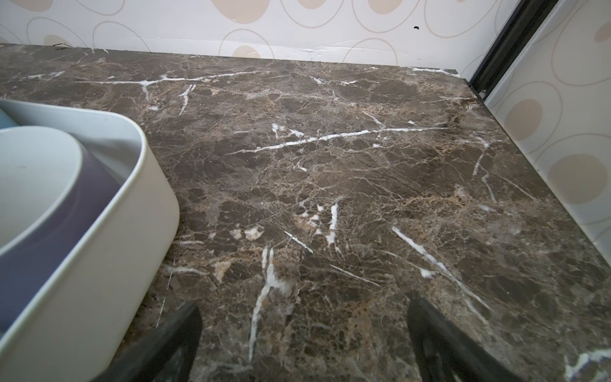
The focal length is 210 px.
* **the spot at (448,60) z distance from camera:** 0.375 meters
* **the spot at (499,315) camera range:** 0.155 meters
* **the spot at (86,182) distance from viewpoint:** 0.104 meters
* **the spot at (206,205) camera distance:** 0.197 meters
